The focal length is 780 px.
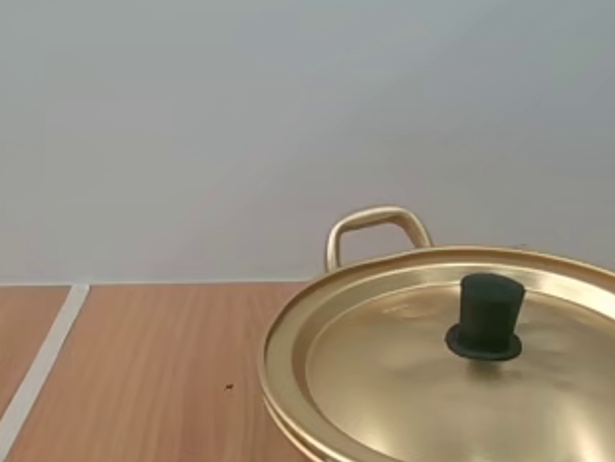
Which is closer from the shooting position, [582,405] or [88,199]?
[582,405]

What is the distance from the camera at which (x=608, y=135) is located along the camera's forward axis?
45.9 cm

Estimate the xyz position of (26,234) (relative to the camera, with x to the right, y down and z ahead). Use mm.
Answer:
(-176, 3, 487)

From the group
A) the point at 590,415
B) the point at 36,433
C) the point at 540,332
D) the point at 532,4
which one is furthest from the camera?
the point at 532,4

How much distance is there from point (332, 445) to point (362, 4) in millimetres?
270

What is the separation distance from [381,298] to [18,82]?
0.253 metres

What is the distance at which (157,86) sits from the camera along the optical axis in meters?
0.449

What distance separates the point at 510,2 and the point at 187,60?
7.04 inches

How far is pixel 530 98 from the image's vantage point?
45.0 cm

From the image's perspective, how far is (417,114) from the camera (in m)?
0.454

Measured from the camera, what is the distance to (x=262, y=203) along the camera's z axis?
477mm

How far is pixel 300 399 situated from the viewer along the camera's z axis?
0.261 metres

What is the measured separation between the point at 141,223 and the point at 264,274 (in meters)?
0.083

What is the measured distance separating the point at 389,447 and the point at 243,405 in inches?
5.76

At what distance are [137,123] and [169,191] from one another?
0.044 metres

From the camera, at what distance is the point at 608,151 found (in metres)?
0.463

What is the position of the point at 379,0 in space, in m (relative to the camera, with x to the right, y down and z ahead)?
(0.039, -0.122, 0.429)

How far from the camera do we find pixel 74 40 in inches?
17.25

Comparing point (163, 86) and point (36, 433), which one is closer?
point (36, 433)

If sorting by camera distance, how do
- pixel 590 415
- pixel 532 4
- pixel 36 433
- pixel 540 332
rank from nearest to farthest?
pixel 590 415 → pixel 540 332 → pixel 36 433 → pixel 532 4

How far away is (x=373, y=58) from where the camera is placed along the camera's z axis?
442 millimetres

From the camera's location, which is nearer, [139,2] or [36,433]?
[36,433]

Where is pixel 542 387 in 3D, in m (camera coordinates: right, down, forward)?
(0.080, 0.053, 0.258)
